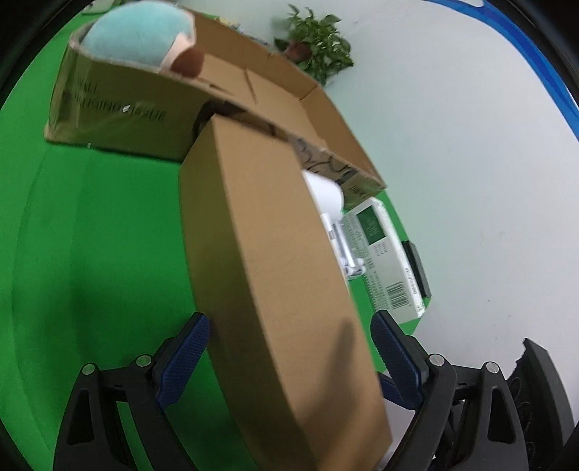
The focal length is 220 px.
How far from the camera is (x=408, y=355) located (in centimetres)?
7.0

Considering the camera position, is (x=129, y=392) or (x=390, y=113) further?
(x=390, y=113)

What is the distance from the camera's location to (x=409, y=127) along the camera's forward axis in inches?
27.10

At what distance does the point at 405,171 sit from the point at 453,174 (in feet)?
0.62

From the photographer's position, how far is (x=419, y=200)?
0.69 meters

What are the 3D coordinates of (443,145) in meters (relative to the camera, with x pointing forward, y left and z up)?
(0.603, -0.564, 0.383)

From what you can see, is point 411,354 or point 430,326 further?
point 430,326

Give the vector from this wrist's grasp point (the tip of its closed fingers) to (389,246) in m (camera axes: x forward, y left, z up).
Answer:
(0.137, -0.130, 0.038)

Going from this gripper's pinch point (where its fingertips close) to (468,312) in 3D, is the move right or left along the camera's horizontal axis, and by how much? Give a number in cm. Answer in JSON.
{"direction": "right", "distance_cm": 60.6}

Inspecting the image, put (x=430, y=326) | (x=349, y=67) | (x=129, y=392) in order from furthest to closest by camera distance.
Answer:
(x=349, y=67), (x=430, y=326), (x=129, y=392)

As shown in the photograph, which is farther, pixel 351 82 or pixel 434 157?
pixel 351 82

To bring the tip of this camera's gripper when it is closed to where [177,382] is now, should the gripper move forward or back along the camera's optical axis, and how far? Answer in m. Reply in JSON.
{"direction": "back", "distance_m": 0.063}

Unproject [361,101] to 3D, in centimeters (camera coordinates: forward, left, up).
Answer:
(81.9, -33.1, 68.4)

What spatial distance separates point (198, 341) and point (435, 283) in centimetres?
78.2

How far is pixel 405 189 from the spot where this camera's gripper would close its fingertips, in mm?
775

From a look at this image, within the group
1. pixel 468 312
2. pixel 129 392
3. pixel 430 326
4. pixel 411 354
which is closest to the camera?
pixel 129 392

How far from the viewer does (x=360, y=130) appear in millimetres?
836

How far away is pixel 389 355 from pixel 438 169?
2.637 ft

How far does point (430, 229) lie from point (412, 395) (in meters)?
0.76

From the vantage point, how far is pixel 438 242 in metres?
0.64

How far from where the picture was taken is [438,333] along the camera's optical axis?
623mm

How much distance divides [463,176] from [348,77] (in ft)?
2.48

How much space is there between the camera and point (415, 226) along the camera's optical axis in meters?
0.70

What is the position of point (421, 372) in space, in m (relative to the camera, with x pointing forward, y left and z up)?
(0.060, -0.047, -0.044)

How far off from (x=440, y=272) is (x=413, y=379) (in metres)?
0.75

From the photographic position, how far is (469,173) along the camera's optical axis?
54.8cm

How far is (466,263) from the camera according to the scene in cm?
57.0
